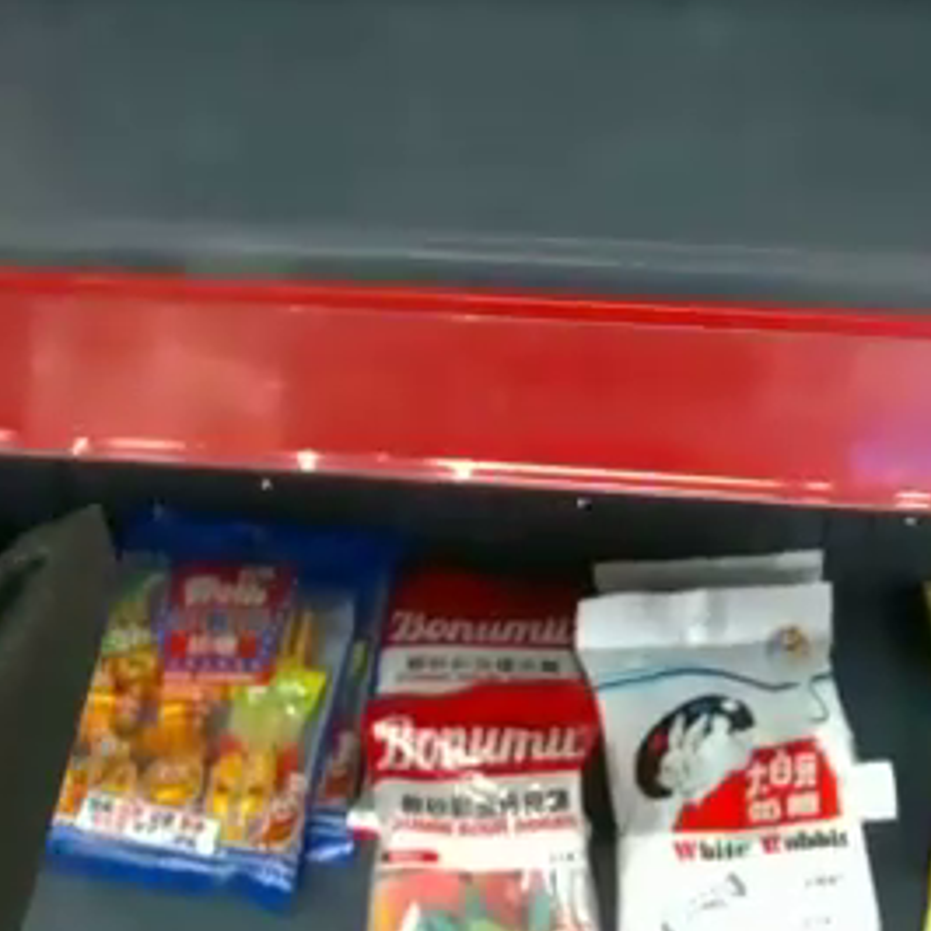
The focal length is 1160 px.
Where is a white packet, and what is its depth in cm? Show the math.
Pixel: (740, 782)
Edges: (617, 805), (892, 774)
Size in the image = √((892 − 617)² + (805 − 774)²) = 277 px
Real size ≈ 14.7 cm
Depth = focal length × real size ÷ size in the image = 1160 × 14.7 ÷ 277 = 61.6 cm
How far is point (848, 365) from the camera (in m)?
0.235
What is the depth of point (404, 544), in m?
0.727
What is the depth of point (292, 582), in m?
0.684
